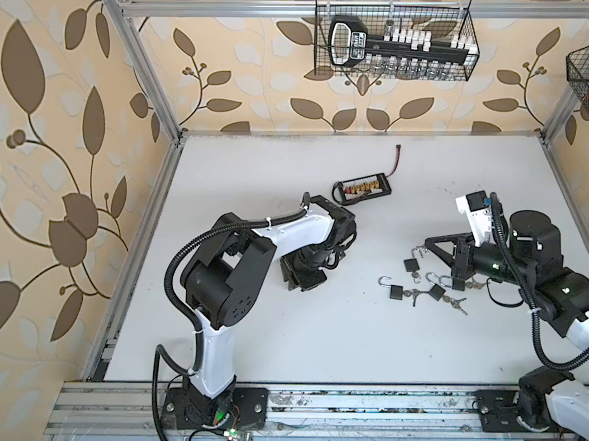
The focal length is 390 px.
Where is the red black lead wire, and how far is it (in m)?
(398, 147), 1.189 m
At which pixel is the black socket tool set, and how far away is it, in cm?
(395, 53), 87.5 cm
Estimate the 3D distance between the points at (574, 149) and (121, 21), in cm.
127.8
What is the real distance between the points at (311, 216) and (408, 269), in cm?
38.7
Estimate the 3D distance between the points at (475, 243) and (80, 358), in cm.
85.2
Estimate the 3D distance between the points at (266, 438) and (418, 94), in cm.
92.6
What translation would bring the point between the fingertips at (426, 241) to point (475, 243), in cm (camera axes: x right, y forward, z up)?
6.5, -8.0, 1.0
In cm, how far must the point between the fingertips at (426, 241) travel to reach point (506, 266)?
15.4
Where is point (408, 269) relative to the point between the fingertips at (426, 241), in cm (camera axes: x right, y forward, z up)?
0.1, 19.0, -10.0
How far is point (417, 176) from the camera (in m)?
1.125
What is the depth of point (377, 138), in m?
1.238
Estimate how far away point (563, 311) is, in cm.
53.1
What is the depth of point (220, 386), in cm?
63.7
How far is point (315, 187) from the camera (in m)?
1.095
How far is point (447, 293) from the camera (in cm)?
90.2
